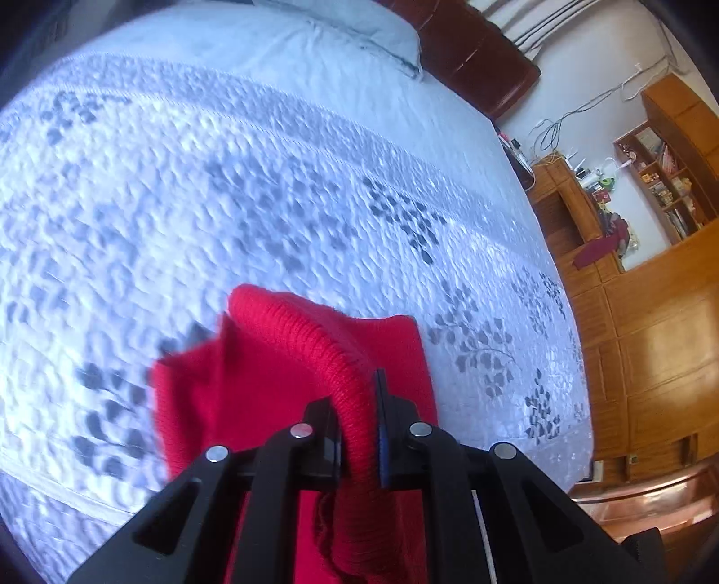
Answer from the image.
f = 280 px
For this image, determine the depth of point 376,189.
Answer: 0.44 meters
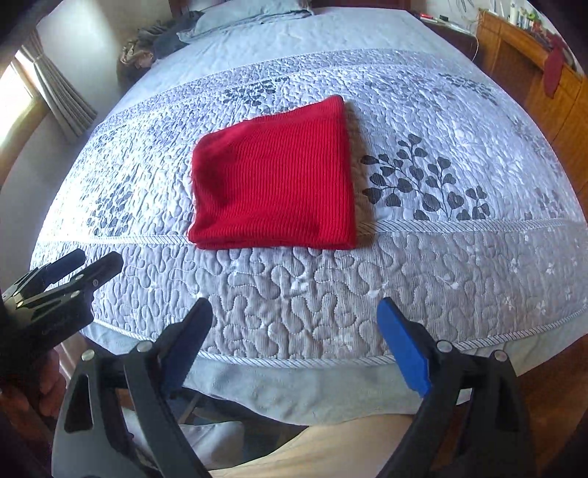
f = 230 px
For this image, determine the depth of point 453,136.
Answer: 0.29 meters
